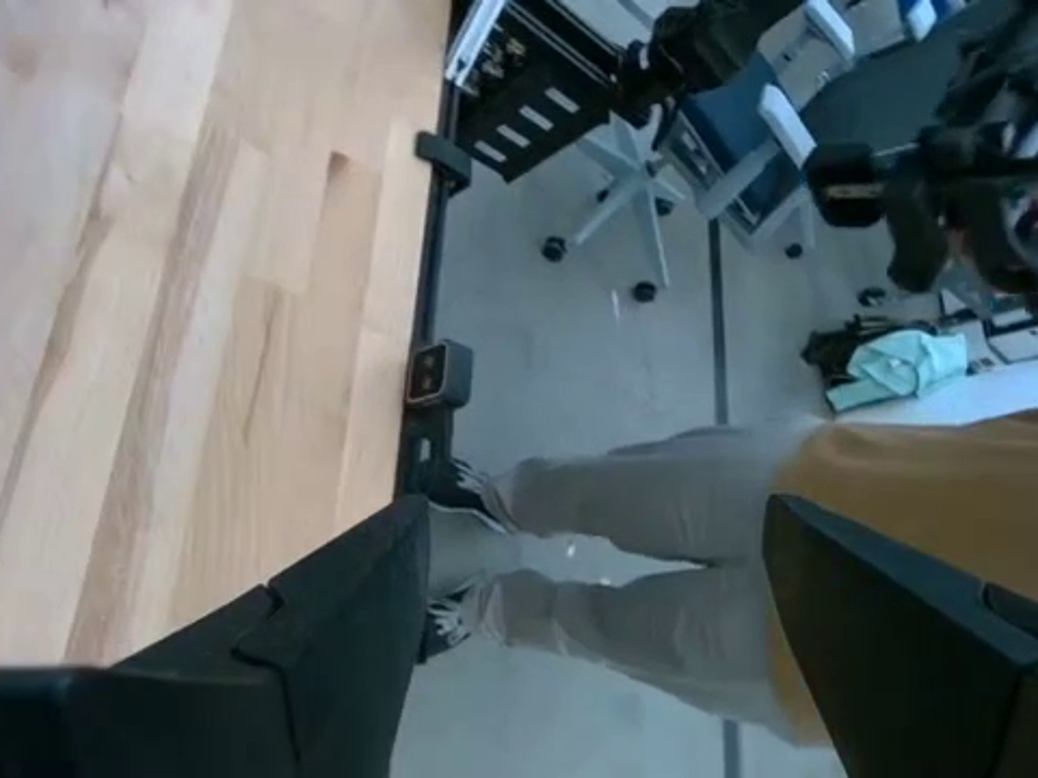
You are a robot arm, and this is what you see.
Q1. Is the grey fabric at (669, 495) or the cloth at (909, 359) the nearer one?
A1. The grey fabric

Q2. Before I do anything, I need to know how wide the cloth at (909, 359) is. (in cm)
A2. 26 cm

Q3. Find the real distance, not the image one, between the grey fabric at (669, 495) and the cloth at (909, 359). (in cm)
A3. 222 cm

